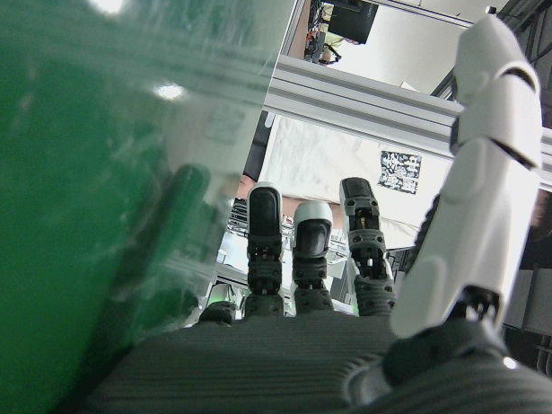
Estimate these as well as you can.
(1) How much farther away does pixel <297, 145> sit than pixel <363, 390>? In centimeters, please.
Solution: 111.4 centimetres
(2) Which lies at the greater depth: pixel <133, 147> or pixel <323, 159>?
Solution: pixel <323, 159>
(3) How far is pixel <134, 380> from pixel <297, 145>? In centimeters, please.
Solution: 112.9 centimetres
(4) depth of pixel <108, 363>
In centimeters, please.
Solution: 10.1 centimetres
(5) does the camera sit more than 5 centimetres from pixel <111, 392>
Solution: yes
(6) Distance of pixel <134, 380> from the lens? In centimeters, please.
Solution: 9.1 centimetres
